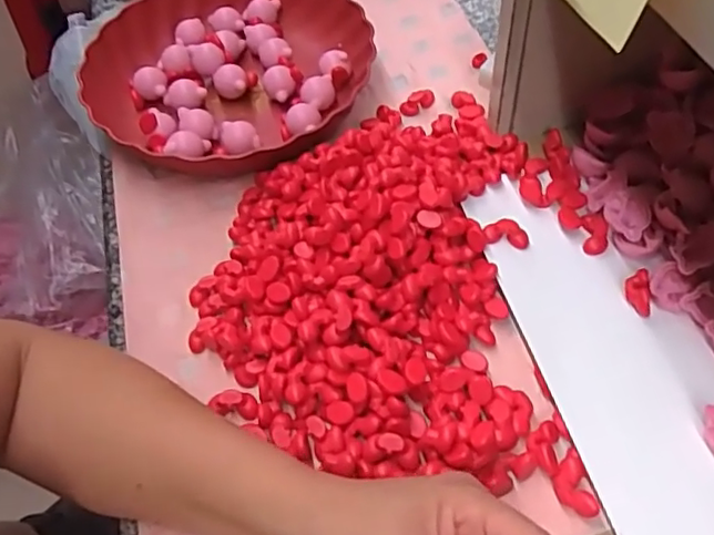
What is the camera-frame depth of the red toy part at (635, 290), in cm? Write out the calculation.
Edges: (639, 268), (646, 317)
Real size across the view: about 3.1 cm
Size in pixels = sqrt((646 - 639)^2 + (317 - 268)^2) = 49 px
Focal length: about 640 px
Depth = focal length * real size / size in pixels = 640 * 3.1 / 49 = 40.5 cm
